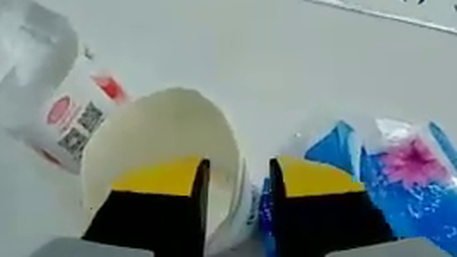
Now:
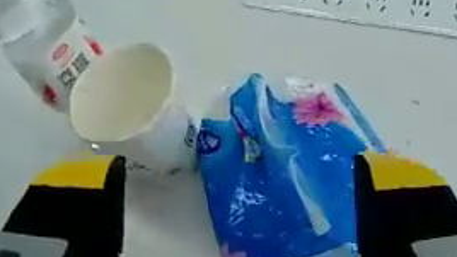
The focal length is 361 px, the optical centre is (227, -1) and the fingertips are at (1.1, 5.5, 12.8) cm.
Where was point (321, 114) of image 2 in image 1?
[419, 168]
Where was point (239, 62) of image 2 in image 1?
[304, 83]
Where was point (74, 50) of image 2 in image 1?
[79, 103]
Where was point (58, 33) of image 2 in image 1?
[54, 79]
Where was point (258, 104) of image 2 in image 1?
[353, 165]
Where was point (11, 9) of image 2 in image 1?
out of view
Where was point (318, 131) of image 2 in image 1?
[422, 194]
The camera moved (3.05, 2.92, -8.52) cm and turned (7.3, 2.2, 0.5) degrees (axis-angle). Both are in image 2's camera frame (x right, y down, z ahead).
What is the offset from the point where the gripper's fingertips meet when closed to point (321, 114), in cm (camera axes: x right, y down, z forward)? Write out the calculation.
Match in image 1: (419, 168)
Lens distortion: too large to triangulate
Estimated depth ≈ 22.7 cm
Right of the camera ≈ 6.3 cm
Down from the camera ≈ 7.8 cm
From the fingertips = (right, down, depth) - fingertips = (6.3, 7.8, 22.7) - (1.1, 5.5, 12.8) = (5.2, 2.3, 9.9) cm
If I closed now, would that point be between the fingertips? no
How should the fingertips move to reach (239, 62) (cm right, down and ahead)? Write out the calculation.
Match in image 1: (304, 83)
Lens distortion: small
Without the rotation = (304, 83) rotated by (-7.3, -2.2, -0.5) degrees = (293, 132)
Parallax in y = 132 - 62 = 70 px
Pixels from centre = 132 - (-1) = 133 px
Depth = (focal length * move down - pixels from centre * move ahead) / parallax = (361 * 2.92 - 133 * (-8.52)) / 70 = (1054.12 - (-1133.16)) / 70 = 2187.28 / 70 = 31.2 cm
Right of the camera = (x - centre x) * depth / focal length = (239 - 227) * 31.2 / 361 = 1.0 cm
Down from the camera = (y - centre y) * depth / focal length = (62 - (-1)) * 31.2 / 361 = 5.4 cm
From the fingertips = (right, down, depth) - fingertips = (1.0, 5.4, 31.2) - (1.1, 5.5, 12.8) = (-0.1, -0.1, 18.4) cm
If I closed now, would that point be between the fingertips? no
